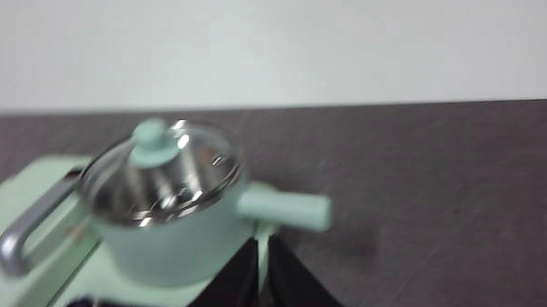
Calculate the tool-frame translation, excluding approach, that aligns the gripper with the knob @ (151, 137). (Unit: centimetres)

Left: 10.0 centimetres and down: 5.2 centimetres

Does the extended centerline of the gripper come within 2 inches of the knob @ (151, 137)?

No

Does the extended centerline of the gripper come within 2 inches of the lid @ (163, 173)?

No

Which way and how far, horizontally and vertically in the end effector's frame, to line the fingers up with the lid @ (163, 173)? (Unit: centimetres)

Left: 9.0 centimetres and down: 8.5 centimetres

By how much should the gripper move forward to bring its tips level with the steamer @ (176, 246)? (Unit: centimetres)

19.8 centimetres

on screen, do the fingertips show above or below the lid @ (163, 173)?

Below

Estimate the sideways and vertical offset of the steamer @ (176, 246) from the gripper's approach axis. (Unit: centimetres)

Left: 7.3 centimetres and down: 13.2 centimetres

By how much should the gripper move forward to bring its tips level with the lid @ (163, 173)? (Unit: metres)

0.244 metres

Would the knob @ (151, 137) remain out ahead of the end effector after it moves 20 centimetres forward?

Yes

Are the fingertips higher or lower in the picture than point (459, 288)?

Higher

